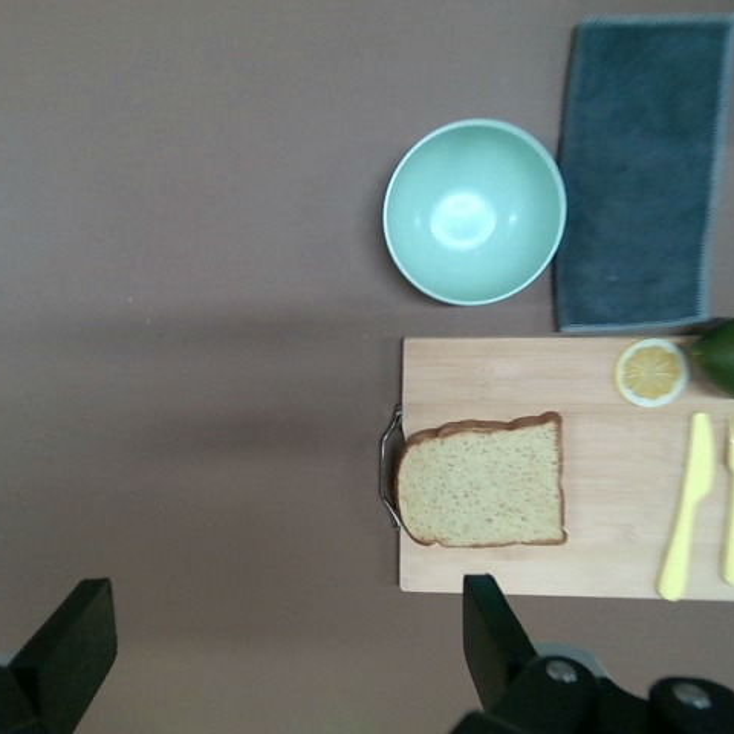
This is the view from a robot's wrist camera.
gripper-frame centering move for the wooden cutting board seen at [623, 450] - right by 266 mm, down by 49 mm
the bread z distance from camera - 501 mm
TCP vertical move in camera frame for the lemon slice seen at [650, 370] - up
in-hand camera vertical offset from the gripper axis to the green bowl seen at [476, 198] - up by 159 mm
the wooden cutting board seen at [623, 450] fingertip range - 430 mm
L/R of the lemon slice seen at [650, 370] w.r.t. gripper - right
